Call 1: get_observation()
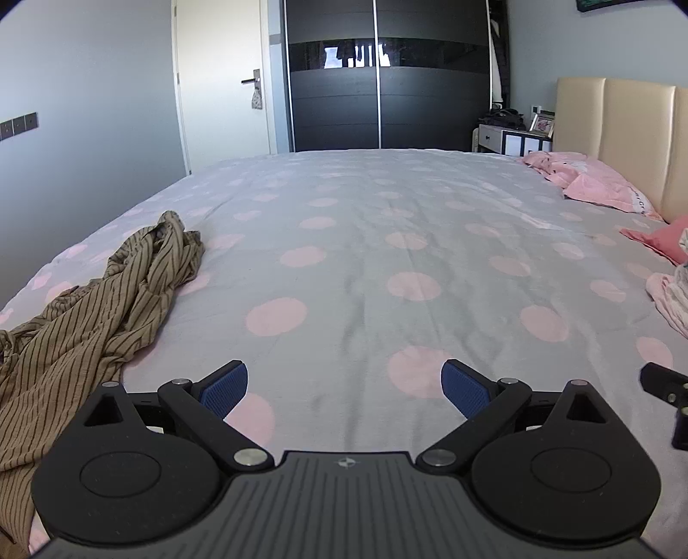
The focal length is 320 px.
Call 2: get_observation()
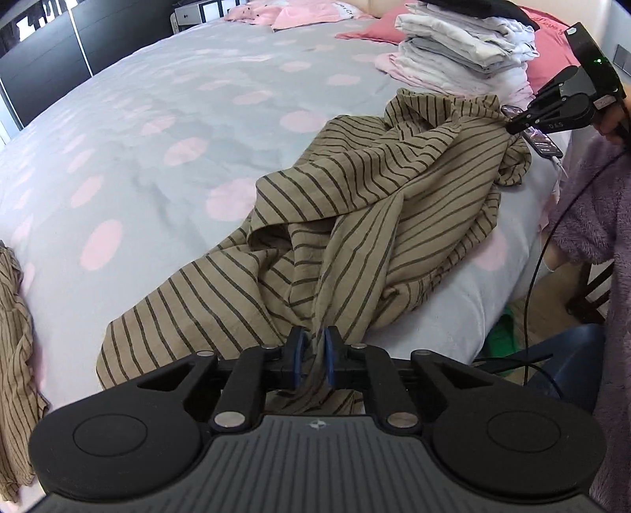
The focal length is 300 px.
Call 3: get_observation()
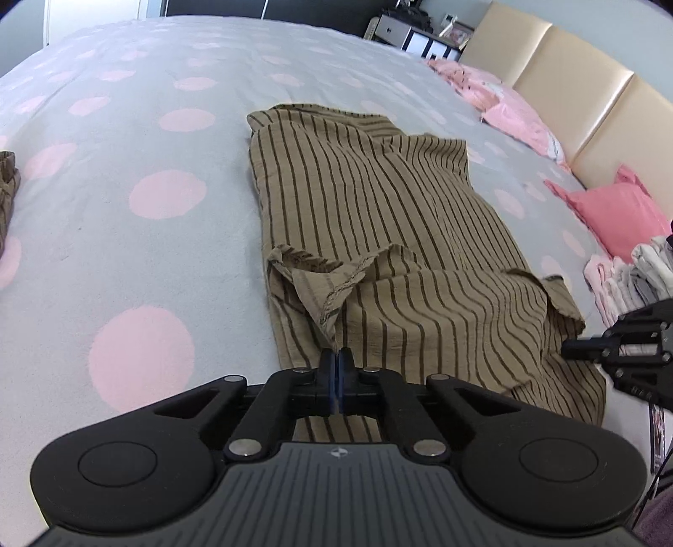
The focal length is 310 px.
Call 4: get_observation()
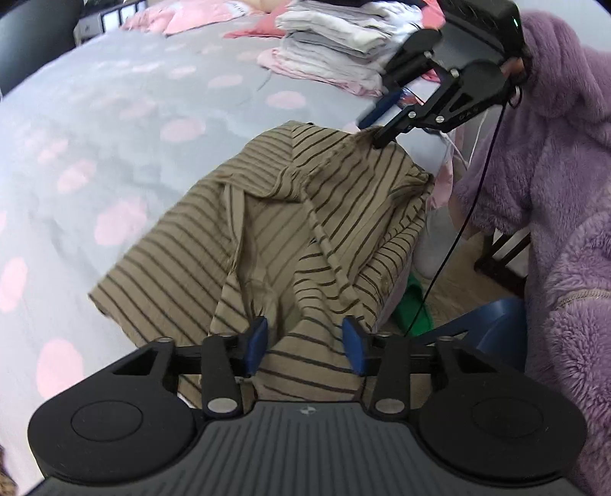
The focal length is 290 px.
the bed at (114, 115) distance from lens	14.8 inches
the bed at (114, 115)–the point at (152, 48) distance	17.9 inches
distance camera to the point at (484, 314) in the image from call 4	11.7 inches
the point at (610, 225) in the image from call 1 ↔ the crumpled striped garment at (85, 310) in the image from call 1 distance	43.5 inches
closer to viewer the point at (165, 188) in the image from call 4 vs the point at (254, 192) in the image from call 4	the point at (254, 192) in the image from call 4
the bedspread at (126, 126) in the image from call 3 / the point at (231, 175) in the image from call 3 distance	6.8 inches
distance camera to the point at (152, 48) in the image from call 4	23.7 inches
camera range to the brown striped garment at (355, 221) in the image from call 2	8.7 inches
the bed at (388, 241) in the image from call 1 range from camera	21.3 inches
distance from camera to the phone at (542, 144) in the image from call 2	14.5 inches
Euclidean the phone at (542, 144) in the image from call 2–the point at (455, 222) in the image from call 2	14.1 inches
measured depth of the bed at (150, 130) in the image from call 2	17.0 inches
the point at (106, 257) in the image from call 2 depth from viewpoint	11.0 inches
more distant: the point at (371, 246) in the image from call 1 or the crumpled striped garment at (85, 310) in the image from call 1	the point at (371, 246) in the image from call 1
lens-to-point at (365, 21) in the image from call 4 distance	13.4 inches
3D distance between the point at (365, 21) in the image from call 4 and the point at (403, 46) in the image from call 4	7.1 inches
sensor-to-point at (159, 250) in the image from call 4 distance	8.0 inches
